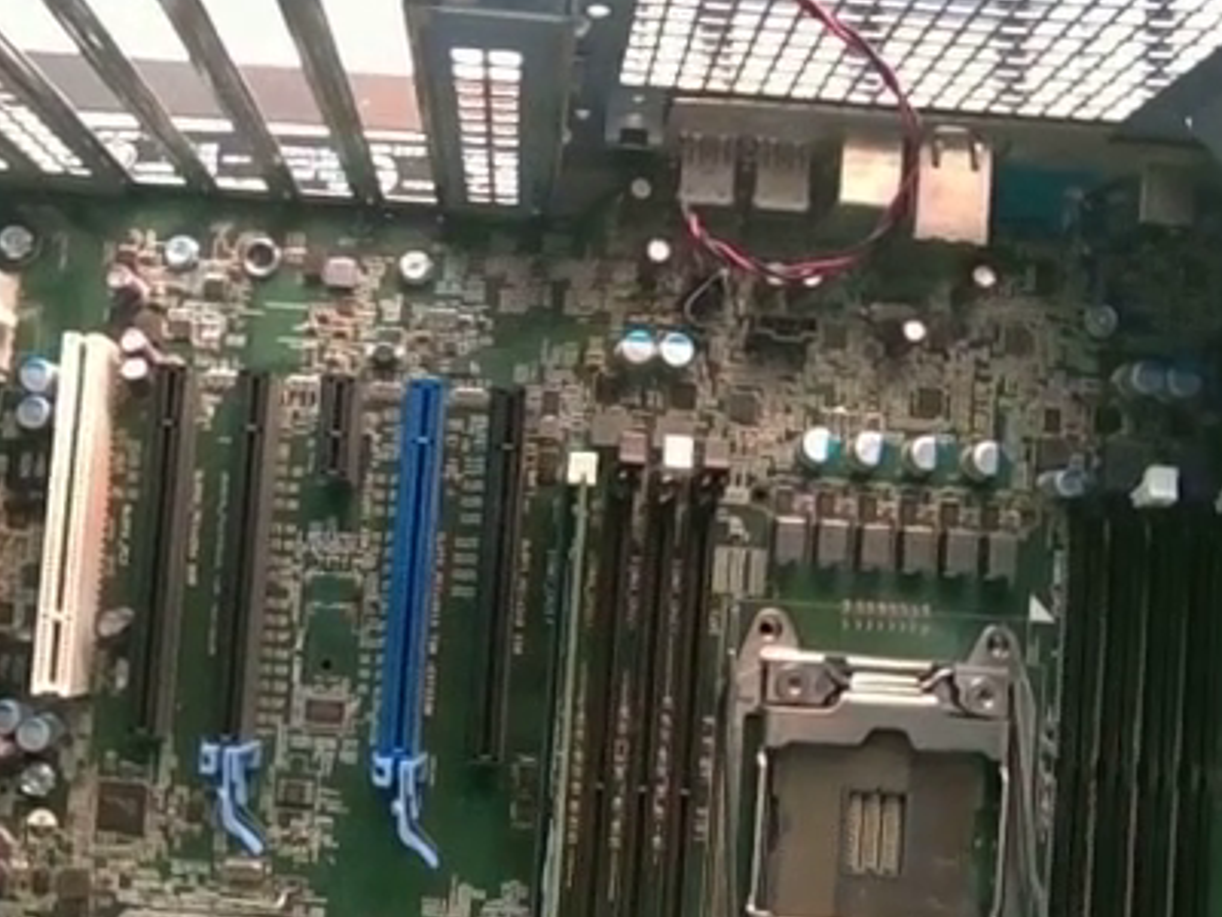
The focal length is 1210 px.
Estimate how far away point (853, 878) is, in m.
0.290
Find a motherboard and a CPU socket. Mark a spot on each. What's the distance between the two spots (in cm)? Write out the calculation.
Motherboard: at (465, 603), depth ≈ 29.6 cm
CPU socket: at (872, 808), depth ≈ 29.1 cm
Difference across the image ≈ 11.0 cm
Depth difference = 29.6 - 29.1 = 0.5 cm
Distance = √(difference across the image² + depth difference²) = √(11.0² + 0.5²) = 11.0 cm
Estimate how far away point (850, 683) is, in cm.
29.1
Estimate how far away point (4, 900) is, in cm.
29.2
